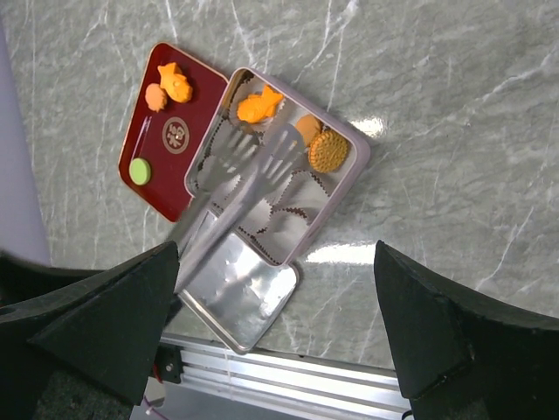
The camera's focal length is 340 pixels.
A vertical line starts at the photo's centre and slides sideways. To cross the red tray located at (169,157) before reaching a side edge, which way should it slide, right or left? Left
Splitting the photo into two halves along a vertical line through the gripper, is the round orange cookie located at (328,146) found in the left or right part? Right
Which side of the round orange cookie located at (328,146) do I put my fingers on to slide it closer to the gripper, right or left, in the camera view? Right
